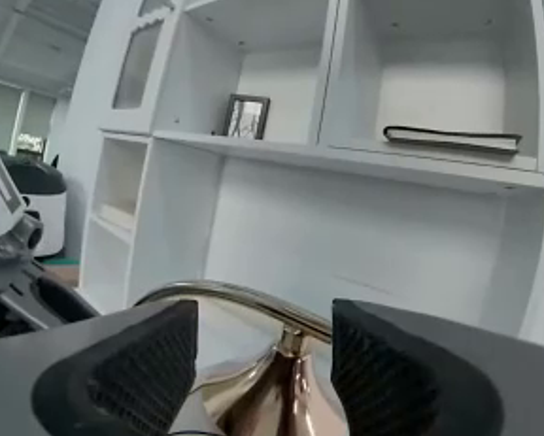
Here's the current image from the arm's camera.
How far is the surface at (155, 276) from me, looking through this camera?
a) 0.695 metres
b) 0.377 metres
c) 0.204 metres
Answer: a) 0.695 metres
From the surface at (155, 276), how far is the surface at (46, 206)?
a) 0.834 metres
b) 0.409 metres
Answer: a) 0.834 metres
I'm trying to tell which is farther from the camera, the surface at (4, 129) or the surface at (471, 127).
a) the surface at (471, 127)
b) the surface at (4, 129)
Answer: b) the surface at (4, 129)
distance from camera to the surface at (522, 55)?
a) 0.276 metres
b) 0.594 metres
c) 1.277 metres
d) 0.129 metres
Answer: a) 0.276 metres
The surface at (144, 346) from the surface at (4, 129), distance?
a) 3.290 metres
b) 6.294 metres
Answer: b) 6.294 metres
In three-dimensional space, how far apart are the surface at (522, 55) and the surface at (418, 23)?
a) 0.158 metres
b) 0.239 metres
Answer: b) 0.239 metres
For this photo, is the surface at (418, 23) or the surface at (144, 346) closer to the camera?
a) the surface at (418, 23)
b) the surface at (144, 346)
Answer: b) the surface at (144, 346)
What distance is the surface at (46, 206) from the camera at?
a) 0.103 metres
b) 0.225 metres
c) 1.088 metres
d) 0.495 metres
Answer: c) 1.088 metres
